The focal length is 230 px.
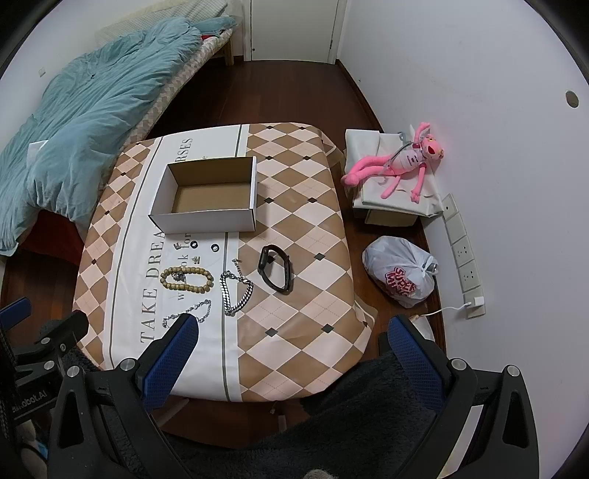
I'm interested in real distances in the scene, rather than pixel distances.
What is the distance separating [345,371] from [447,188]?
74.3cm

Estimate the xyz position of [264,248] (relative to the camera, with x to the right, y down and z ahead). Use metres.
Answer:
(-0.044, -0.003, 0.351)

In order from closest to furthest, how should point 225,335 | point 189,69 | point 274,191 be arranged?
point 225,335 → point 274,191 → point 189,69

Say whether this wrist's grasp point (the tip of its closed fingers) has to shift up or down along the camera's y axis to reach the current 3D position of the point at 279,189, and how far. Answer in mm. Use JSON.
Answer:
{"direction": "up", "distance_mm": 158}

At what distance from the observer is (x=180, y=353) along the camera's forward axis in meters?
0.087

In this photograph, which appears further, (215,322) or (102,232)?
(102,232)

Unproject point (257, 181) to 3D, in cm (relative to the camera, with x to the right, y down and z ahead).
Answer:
(-7.2, -14.1, 44.6)

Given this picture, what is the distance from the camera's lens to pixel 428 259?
0.684 metres

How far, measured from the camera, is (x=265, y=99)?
133.3cm

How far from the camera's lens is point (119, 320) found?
1.008ft

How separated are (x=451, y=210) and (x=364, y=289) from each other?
0.454 m

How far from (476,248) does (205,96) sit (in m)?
1.878

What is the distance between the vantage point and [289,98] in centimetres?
135.5

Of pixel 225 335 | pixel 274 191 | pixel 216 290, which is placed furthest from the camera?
pixel 274 191

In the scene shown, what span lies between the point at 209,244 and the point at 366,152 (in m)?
0.769

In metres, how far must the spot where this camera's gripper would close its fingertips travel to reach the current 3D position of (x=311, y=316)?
0.216

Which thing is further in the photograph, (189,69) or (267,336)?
(189,69)

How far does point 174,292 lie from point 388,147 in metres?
0.974

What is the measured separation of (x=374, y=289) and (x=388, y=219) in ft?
0.914

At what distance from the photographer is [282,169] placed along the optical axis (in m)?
0.463

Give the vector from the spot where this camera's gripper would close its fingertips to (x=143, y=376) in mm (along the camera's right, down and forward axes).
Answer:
(-54, 8, -71)

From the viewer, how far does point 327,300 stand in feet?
1.130

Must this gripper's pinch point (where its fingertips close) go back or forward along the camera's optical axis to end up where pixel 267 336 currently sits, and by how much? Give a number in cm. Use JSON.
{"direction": "forward", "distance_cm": 19.4}

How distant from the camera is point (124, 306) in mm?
319

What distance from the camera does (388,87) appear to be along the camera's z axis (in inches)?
37.41

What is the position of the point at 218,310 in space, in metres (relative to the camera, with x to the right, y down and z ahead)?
(-0.117, 0.094, 0.338)

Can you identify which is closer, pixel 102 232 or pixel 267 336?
pixel 267 336
